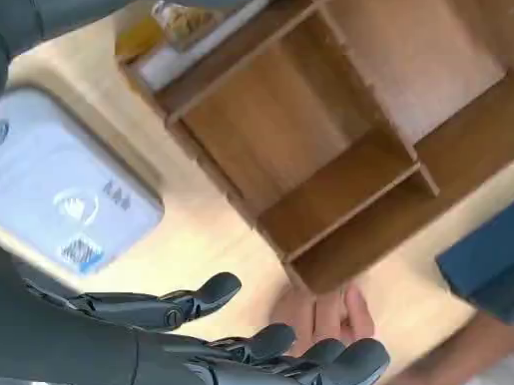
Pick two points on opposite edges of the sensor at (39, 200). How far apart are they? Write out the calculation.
Real span: about 8.3 cm
Opposite edges: (9, 233), (97, 141)
Span in pixels = sqrt((97 - 9)^2 + (233 - 141)^2) = 127 px
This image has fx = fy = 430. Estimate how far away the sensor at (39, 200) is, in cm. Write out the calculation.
Distance from the camera = focal length * real span / span in pixels = 430 * 8.3 / 127 = 28.1 cm
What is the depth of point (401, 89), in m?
0.320
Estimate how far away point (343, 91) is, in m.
0.305
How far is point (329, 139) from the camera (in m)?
0.315
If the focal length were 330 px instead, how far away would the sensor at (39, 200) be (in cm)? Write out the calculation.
Distance from the camera = focal length * real span / span in pixels = 330 * 8.3 / 127 = 21.6 cm
